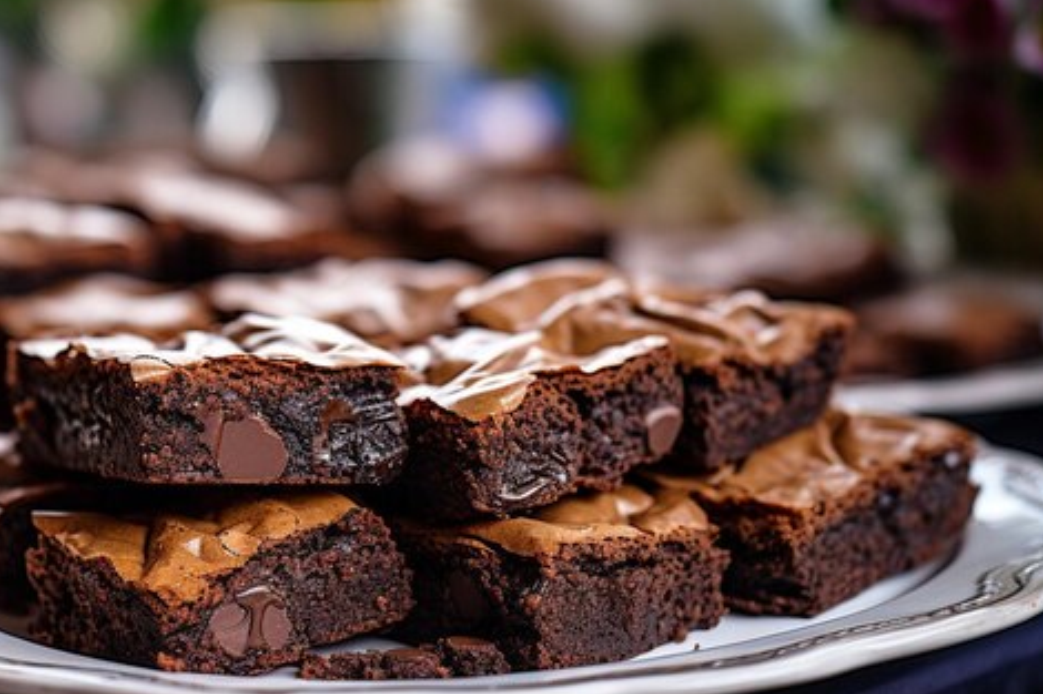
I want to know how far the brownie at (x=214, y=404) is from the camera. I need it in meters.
0.374 meters
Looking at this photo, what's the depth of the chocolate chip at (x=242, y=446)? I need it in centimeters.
37.4 centimeters
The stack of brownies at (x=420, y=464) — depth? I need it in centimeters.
38.4 centimeters
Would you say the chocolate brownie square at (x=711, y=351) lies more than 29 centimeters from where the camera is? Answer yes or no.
yes
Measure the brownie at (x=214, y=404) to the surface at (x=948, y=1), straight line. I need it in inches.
9.3 inches
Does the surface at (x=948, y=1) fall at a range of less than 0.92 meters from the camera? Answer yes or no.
yes
